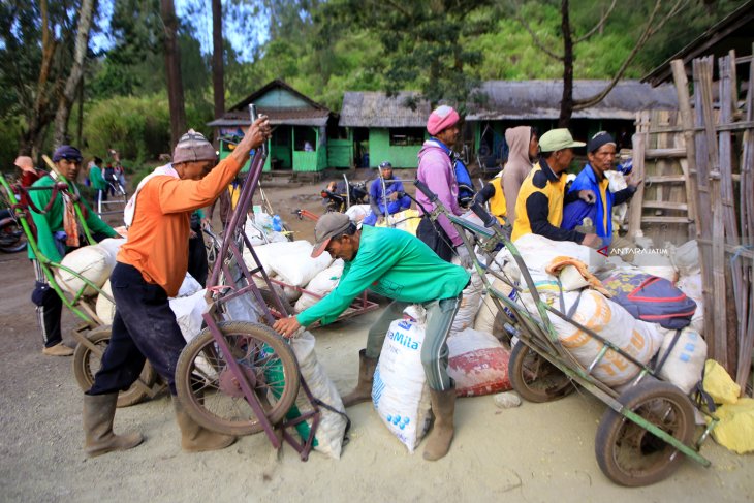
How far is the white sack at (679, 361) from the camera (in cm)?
284.4
